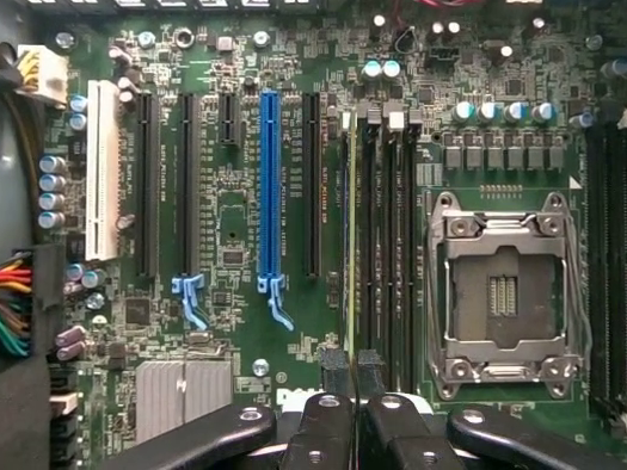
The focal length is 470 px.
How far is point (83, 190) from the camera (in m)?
0.236
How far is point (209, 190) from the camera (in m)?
0.237
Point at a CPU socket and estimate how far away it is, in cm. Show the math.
Pixel: (504, 294)
Edge pixels: (505, 213), (507, 382)
Apparent span = √((507 - 505)² + (382 - 213)²) = 169 px
True span ≈ 8.3 cm
Distance = focal length · true span / apparent span = 470 · 8.3 / 169 = 23.1 cm
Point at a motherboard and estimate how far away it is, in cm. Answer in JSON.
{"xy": [422, 186], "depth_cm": 23.7}
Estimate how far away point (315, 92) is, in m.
0.229
